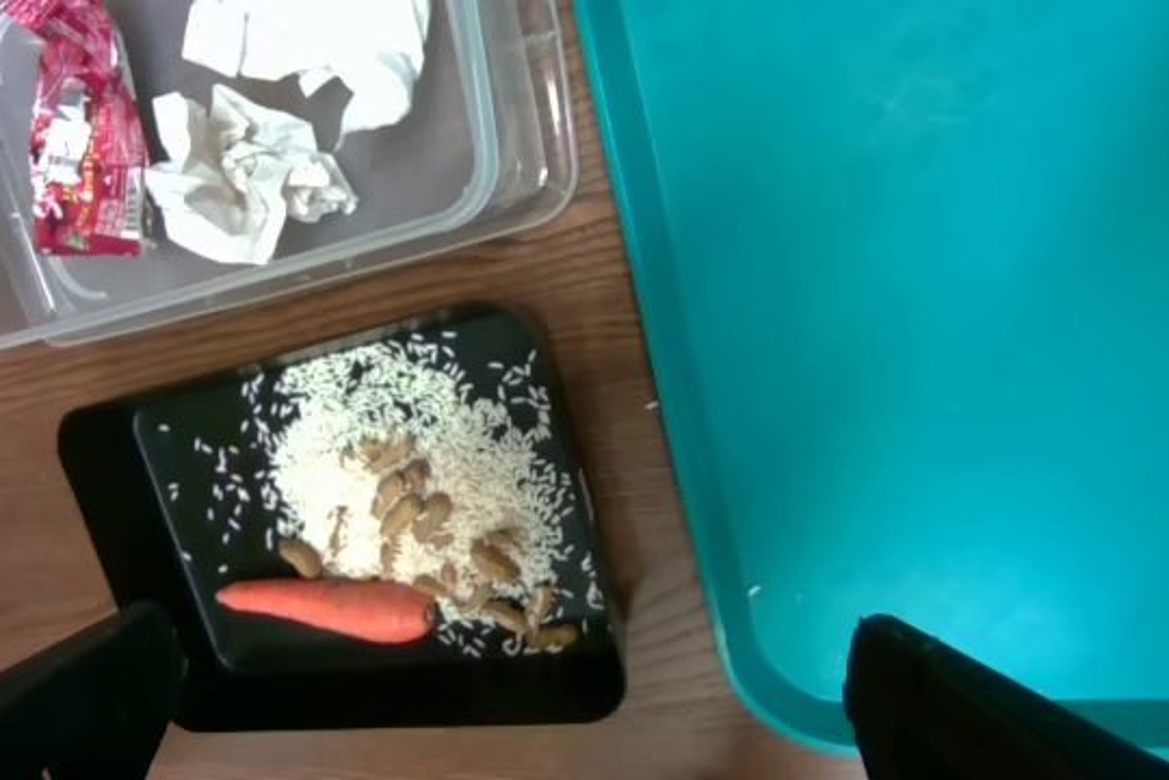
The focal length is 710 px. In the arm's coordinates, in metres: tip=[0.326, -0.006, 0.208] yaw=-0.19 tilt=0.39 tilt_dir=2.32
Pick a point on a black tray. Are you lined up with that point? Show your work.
Black tray: pixel (280, 674)
Where the gripper would land: (672, 369)
Error right in the picture ≈ -0.211 m
Error up in the picture ≈ -0.197 m
Picture right, in the arm's axes = (cos(yaw), sin(yaw)) = (cos(-0.19), sin(-0.19)) = (0.982, -0.189)
Picture up, in the arm's axes = (-sin(yaw), cos(yaw)) = (0.189, 0.982)
Move = error right × picture right + error up × picture up = -0.211 × (0.982, -0.189) + (-0.197) × (0.189, 0.982) = (-0.244, -0.154) m
New position = tip + move = (0.326, -0.006) + (-0.244, -0.154) = (0.082, -0.160) m
Length of the move = √((-0.244)² + (-0.154)²) = 0.289 m
Lined up (within 0.02 m)? 0.289 ≥ 0.02, so no
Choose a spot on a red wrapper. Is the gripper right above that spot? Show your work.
Red wrapper: pixel (87, 128)
Where the gripper would land: (672, 369)
Error right in the picture ≈ -0.271 m
Error up in the picture ≈ 0.097 m
Picture right, in the arm's axes = (cos(yaw), sin(yaw)) = (cos(-0.19), sin(-0.19)) = (0.982, -0.189)
Picture up, in the arm's axes = (-sin(yaw), cos(yaw)) = (0.189, 0.982)
Move = error right × picture right + error up × picture up = -0.271 × (0.982, -0.189) + 0.097 × (0.189, 0.982) = (-0.248, 0.146) m
New position = tip + move = (0.326, -0.006) + (-0.248, 0.146) = (0.078, 0.140) m
Length of the move = √((-0.248)² + 0.146²) = 0.288 m
Lined up (within 0.02 m)? 0.288 ≥ 0.02, so no
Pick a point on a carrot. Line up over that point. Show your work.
Carrot: pixel (375, 609)
Where the gripper would land: (672, 369)
Error right in the picture ≈ -0.135 m
Error up in the picture ≈ -0.130 m
Picture right, in the arm's axes = (cos(yaw), sin(yaw)) = (cos(-0.19), sin(-0.19)) = (0.982, -0.189)
Picture up, in the arm's axes = (-sin(yaw), cos(yaw)) = (0.189, 0.982)
Move = error right × picture right + error up × picture up = -0.135 × (0.982, -0.189) + (-0.130) × (0.189, 0.982) = (-0.157, -0.102) m
New position = tip + move = (0.326, -0.006) + (-0.157, -0.102) = (0.169, -0.108) m
Length of the move = √((-0.157)² + (-0.102)²) = 0.187 m
Lined up to begin with (within 0.02 m)? 0.187 ≥ 0.02, so no
